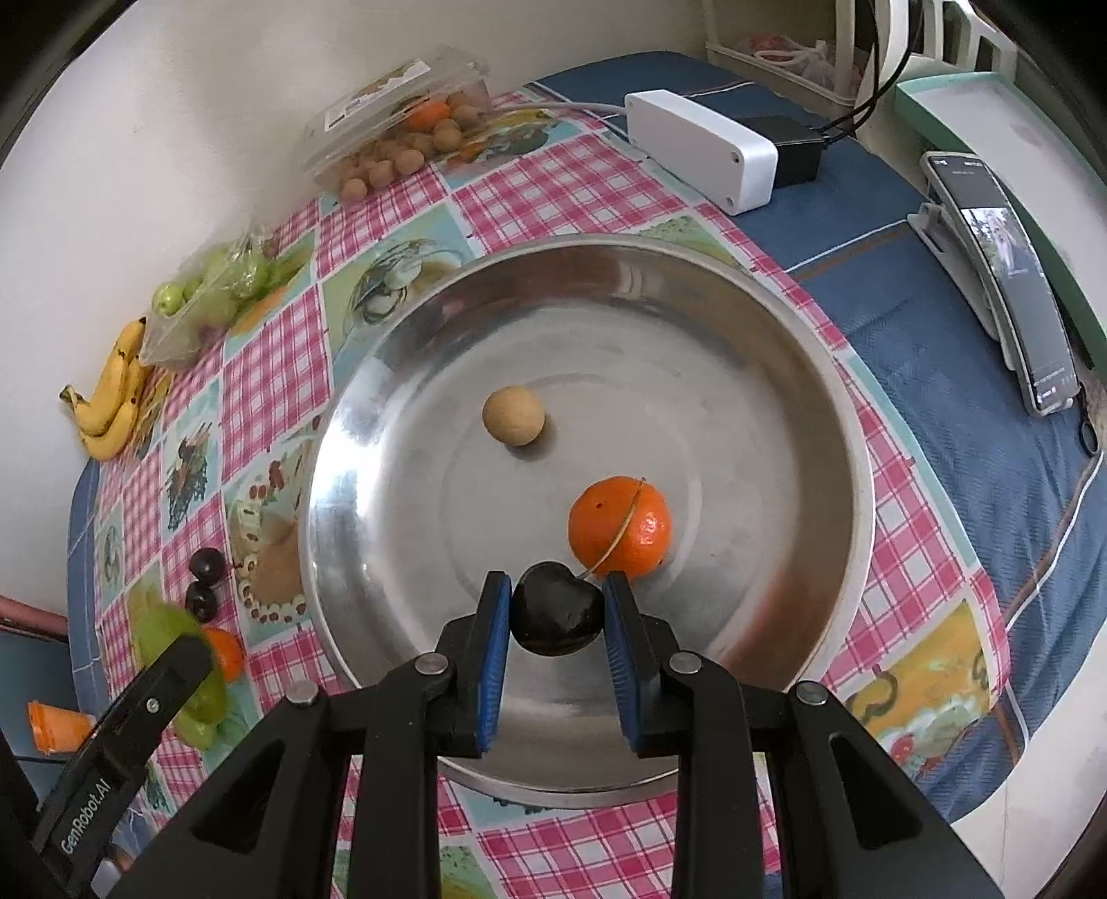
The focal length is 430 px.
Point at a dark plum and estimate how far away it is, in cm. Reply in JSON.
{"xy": [557, 616], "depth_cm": 10.8}
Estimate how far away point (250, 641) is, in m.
0.198
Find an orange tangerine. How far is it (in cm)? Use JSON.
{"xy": [613, 523], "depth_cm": 13.4}
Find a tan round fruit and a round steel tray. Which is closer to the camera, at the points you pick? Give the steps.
Tan round fruit: at (514, 415), depth ≈ 16.7 cm
Round steel tray: at (796, 360), depth ≈ 13.5 cm
Compare the depths: 13.5 < 16.7
Closer to the camera: round steel tray
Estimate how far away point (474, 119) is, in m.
0.277
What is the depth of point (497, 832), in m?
0.134
